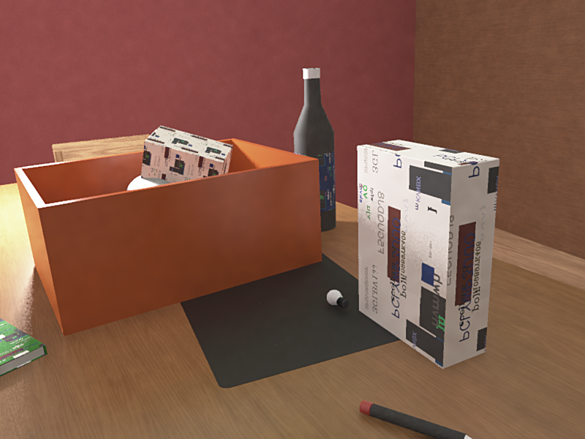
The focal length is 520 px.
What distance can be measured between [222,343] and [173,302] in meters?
0.138

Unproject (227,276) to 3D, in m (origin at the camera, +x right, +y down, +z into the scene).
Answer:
(-0.096, 0.084, 0.768)

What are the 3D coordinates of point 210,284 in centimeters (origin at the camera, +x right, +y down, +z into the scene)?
(-12.0, 9.4, 75.5)

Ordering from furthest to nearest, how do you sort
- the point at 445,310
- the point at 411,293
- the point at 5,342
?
the point at 5,342
the point at 411,293
the point at 445,310

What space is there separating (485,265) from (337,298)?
213 mm

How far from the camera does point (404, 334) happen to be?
60.4cm

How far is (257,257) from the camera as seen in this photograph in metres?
0.787

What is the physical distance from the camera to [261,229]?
78.0cm

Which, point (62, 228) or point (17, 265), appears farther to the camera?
point (17, 265)

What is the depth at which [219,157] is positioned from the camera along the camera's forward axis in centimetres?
81.6

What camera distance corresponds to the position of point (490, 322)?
64.3 centimetres

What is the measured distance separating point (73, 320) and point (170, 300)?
4.99 inches

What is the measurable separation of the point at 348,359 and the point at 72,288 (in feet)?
1.157

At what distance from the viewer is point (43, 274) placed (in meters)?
0.755

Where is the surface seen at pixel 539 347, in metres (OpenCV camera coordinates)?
(0.278, 0.144, 0.584)

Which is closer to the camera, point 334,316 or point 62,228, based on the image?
point 62,228

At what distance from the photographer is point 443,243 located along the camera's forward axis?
1.693 ft

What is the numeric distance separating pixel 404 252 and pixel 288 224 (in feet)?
0.866

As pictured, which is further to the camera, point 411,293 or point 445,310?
point 411,293

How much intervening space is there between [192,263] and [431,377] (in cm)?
35.8

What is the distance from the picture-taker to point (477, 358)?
57.0cm

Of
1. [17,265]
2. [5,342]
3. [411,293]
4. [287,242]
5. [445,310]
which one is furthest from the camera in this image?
[17,265]

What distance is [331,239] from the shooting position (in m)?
0.953
